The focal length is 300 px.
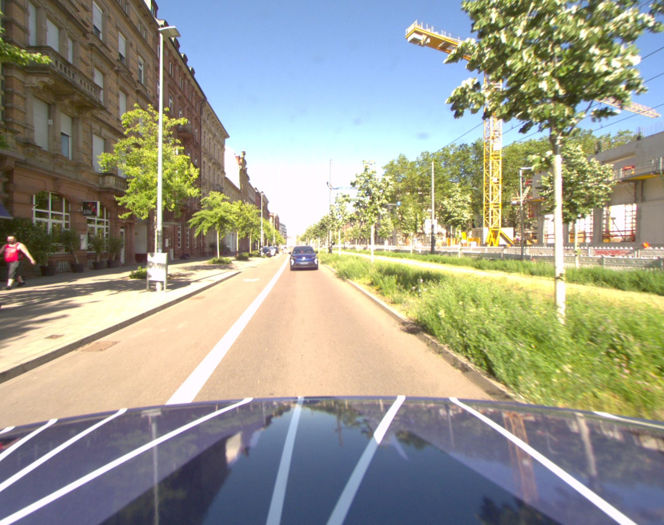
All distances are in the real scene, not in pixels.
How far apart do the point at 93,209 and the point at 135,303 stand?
30.8ft

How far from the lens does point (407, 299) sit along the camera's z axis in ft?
24.0

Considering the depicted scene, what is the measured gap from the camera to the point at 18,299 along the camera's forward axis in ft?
24.8

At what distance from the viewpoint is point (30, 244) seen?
9616 millimetres

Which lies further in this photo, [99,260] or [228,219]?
[228,219]

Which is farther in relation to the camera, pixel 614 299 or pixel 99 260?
pixel 99 260

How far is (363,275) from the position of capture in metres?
12.9

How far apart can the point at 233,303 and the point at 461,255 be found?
22.8 m

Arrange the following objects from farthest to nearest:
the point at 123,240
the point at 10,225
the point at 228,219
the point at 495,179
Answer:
the point at 495,179, the point at 228,219, the point at 123,240, the point at 10,225

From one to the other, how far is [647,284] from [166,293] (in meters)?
16.2

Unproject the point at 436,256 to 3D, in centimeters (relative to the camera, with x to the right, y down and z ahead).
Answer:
(872, -53, 2633)

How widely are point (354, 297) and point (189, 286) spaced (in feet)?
21.4

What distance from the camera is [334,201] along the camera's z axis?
2388cm

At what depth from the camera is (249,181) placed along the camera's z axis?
225 ft

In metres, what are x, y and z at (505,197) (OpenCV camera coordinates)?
(32.62, -12.45, 59.73)

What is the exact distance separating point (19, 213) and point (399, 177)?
205 ft

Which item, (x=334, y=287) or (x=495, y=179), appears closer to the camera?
(x=334, y=287)

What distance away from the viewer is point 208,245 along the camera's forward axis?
36183 millimetres

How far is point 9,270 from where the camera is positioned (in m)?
8.11

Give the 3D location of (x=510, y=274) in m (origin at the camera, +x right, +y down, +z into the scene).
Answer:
(9.38, 0.60, 16.99)

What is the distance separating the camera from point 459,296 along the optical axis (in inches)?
204

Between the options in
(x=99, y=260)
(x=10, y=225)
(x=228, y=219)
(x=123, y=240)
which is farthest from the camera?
(x=228, y=219)

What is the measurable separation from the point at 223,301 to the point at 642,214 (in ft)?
122
